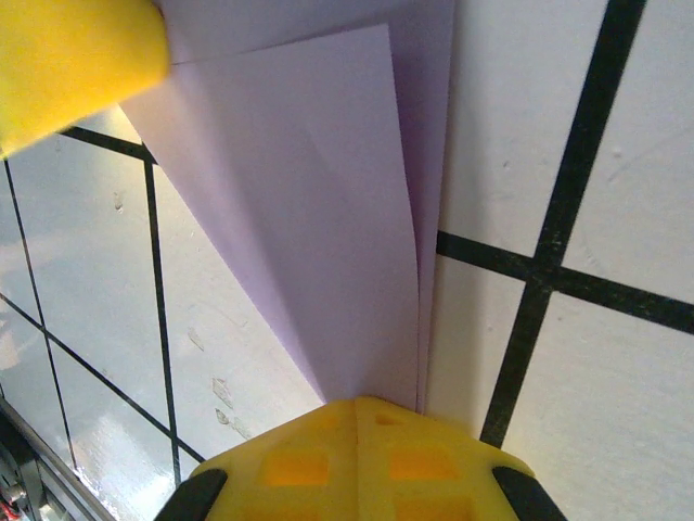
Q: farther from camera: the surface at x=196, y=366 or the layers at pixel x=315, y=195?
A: My answer is the surface at x=196, y=366.
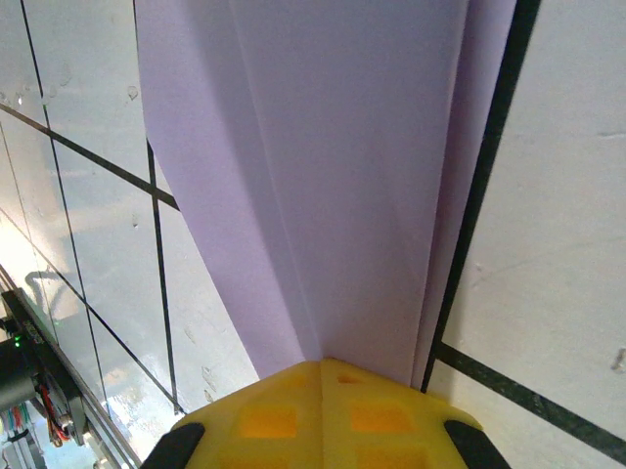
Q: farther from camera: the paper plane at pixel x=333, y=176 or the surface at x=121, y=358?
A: My answer is the surface at x=121, y=358.
